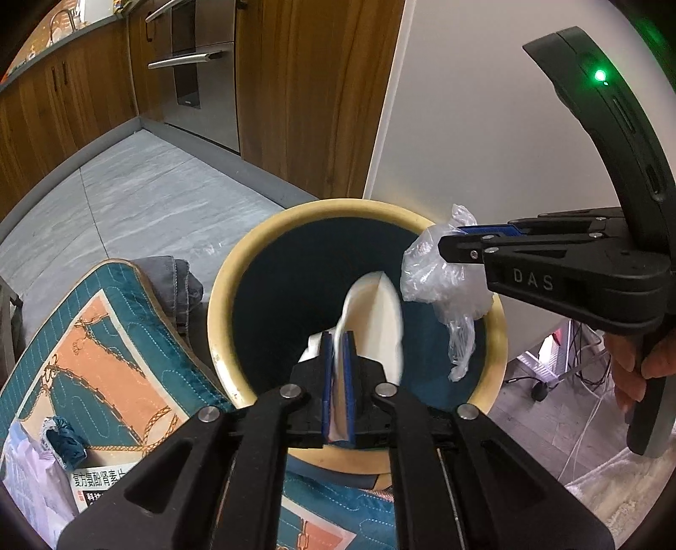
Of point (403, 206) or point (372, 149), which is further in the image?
point (372, 149)

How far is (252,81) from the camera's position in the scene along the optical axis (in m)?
0.413

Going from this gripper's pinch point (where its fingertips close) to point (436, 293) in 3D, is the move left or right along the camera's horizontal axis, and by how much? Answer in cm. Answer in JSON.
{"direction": "right", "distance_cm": 7.0}

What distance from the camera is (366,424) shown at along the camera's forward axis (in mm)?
67

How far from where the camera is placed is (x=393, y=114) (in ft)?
0.713

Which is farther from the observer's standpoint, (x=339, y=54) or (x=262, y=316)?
(x=339, y=54)

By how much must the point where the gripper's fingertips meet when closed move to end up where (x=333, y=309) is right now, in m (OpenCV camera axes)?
(-0.002, 0.012, 0.256)

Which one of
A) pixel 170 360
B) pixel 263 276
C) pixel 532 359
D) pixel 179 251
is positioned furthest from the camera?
pixel 179 251

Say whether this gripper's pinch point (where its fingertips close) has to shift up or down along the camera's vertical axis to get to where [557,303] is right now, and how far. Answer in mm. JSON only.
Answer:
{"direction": "up", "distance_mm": 26}

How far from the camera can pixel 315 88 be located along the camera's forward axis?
0.357 m

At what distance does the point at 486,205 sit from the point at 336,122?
29.0 cm

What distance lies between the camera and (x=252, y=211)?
639mm

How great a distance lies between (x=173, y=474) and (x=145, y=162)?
1.159m

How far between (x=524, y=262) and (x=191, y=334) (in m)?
0.497

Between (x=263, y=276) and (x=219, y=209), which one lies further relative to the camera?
(x=219, y=209)

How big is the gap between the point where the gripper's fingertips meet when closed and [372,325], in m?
0.025

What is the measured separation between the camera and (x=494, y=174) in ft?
0.642

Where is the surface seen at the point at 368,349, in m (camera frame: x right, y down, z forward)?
(0.018, 0.039, 0.137)

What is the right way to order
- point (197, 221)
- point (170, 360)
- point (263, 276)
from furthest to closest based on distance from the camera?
point (197, 221)
point (263, 276)
point (170, 360)

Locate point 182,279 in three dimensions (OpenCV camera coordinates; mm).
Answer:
(-226, 3, 339)

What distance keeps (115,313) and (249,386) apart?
169 millimetres

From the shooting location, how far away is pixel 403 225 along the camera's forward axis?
278 mm

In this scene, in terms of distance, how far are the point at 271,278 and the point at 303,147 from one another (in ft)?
1.063

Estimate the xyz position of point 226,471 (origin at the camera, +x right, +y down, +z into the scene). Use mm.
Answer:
(-31, 56, 55)

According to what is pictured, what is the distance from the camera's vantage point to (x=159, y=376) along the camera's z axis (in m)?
0.169

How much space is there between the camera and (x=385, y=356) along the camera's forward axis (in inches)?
5.23
